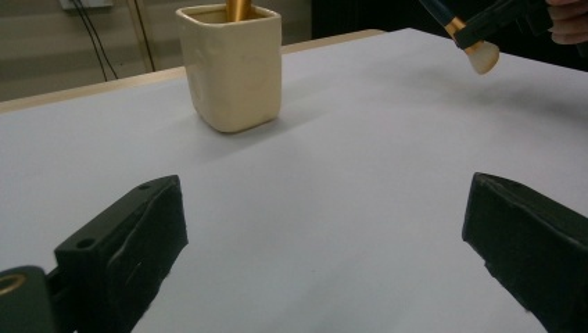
### If the makeup brush seen at (483, 52) is to end up where the cream square cup seen at (232, 52) is now, must it go right or left in the camera view?
left

### For the slowest grab of the makeup brush seen at (483, 52), should the gripper parked at the left or right edge of the picture be used?
left

